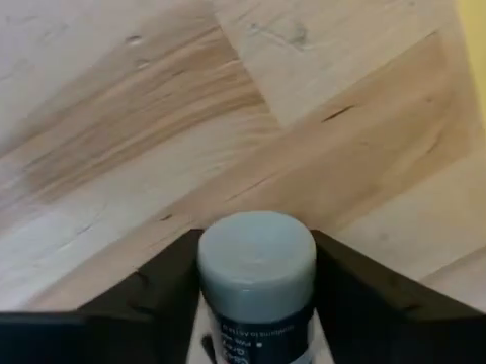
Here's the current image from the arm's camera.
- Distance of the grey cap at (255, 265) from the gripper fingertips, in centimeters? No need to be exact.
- Straight-line range from the fingertips to the grey cap at (255, 265): 3 centimeters.
